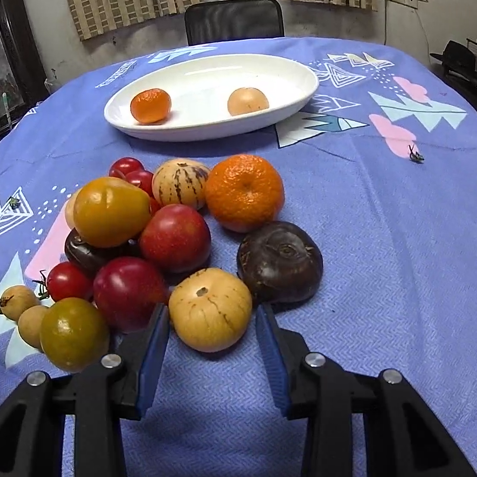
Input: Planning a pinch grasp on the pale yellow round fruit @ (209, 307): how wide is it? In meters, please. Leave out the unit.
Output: 0.038
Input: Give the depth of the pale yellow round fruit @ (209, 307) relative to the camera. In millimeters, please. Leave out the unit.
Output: 106
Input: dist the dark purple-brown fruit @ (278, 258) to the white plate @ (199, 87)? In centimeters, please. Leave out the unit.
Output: 31.1
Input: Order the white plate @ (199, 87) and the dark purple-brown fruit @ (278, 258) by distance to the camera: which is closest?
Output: dark purple-brown fruit
